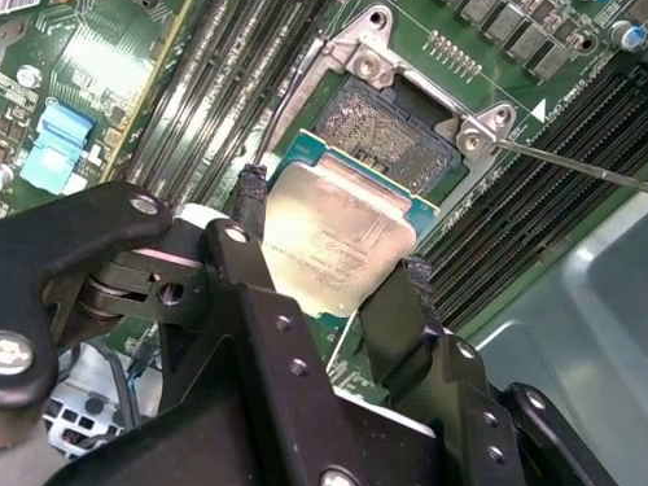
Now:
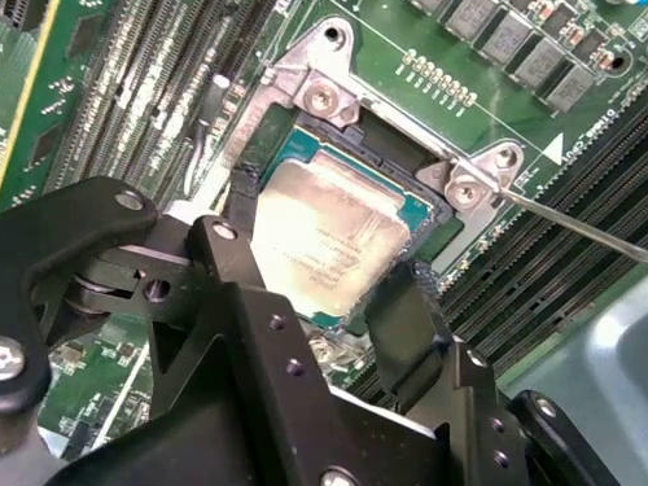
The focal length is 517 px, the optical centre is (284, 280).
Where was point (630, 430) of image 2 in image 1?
[593, 327]
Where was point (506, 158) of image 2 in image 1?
[502, 117]
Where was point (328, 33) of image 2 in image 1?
[373, 17]
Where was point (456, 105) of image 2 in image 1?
[466, 74]
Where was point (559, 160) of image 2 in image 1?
[543, 118]
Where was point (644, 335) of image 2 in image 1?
[607, 259]
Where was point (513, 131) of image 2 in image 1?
[509, 95]
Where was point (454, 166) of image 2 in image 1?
[463, 121]
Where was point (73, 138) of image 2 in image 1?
[171, 95]
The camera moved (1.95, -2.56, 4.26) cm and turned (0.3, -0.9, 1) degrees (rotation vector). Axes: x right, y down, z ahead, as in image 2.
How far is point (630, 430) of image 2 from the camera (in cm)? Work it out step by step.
Match in image 1: (593, 327)
Lens distortion: small
With the camera's turn undone = (593, 327) rotated by (-0.3, 0.9, -1) degrees = (605, 325)
Disparity in y = 325 - 430 = -105 px
Pixels from centre = 325 - 280 = 45 px
Depth = (focal length · move down - pixels from centre · move ahead) / disparity = (517 · (-2.56) - 45 · 4.26) / (-105) = (-1323.52 - 191.7) / (-105) = -1515.22 / (-105) = 14.4 cm
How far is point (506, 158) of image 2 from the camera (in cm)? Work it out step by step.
Match in image 1: (502, 117)
Lens distortion: small
With the camera's turn undone = (502, 117) rotated by (-0.3, 0.9, -1) degrees = (508, 115)
Disparity in y = 115 - 158 = -43 px
Pixels from centre = 115 - 280 = -165 px
Depth = (focal length · move down - pixels from centre · move ahead) / disparity = (517 · (-2.56) - (-165) · 4.26) / (-43) = (-1323.52 - (-702.9)) / (-43) = -620.62 / (-43) = 14.4 cm
